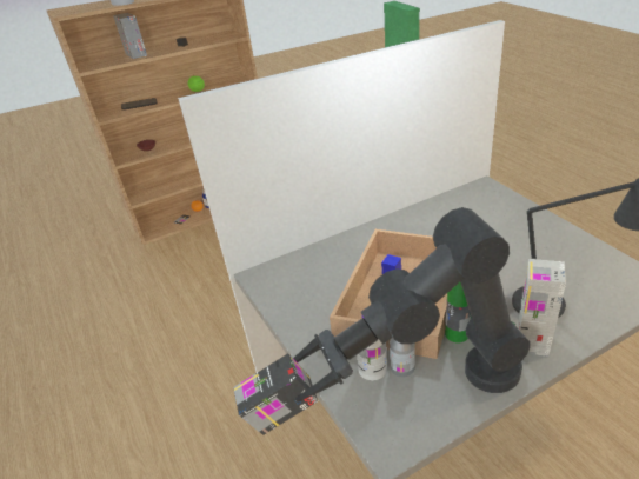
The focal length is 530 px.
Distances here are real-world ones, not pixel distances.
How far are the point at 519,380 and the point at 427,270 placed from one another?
416mm

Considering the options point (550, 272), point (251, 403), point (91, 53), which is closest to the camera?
point (251, 403)

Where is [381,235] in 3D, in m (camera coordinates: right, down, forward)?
(0.180, -0.010, 1.525)

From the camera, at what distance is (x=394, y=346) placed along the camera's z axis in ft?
3.698

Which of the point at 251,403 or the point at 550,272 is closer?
the point at 251,403

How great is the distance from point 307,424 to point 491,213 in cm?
95.2

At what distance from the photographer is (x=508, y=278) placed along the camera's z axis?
1.402 meters

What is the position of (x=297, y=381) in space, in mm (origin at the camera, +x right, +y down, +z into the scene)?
(-38, 243, 899)

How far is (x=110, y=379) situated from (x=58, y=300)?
0.646 meters

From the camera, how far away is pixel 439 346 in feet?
3.966

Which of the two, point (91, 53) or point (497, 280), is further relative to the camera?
point (91, 53)

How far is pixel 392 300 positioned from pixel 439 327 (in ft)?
1.065

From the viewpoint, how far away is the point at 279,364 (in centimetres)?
94.0

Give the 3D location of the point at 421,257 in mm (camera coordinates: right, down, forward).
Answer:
(296, 51, 1514)

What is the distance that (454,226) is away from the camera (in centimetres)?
89.5

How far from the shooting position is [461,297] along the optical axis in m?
1.152

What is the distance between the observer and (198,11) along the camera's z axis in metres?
2.675

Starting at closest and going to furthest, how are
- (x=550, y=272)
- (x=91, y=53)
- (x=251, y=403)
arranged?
1. (x=251, y=403)
2. (x=550, y=272)
3. (x=91, y=53)

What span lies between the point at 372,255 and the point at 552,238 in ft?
1.785

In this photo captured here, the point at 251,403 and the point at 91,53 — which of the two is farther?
the point at 91,53

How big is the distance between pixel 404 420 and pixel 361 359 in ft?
0.522

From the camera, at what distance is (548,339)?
3.719 feet

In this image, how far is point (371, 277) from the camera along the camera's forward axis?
1468 millimetres
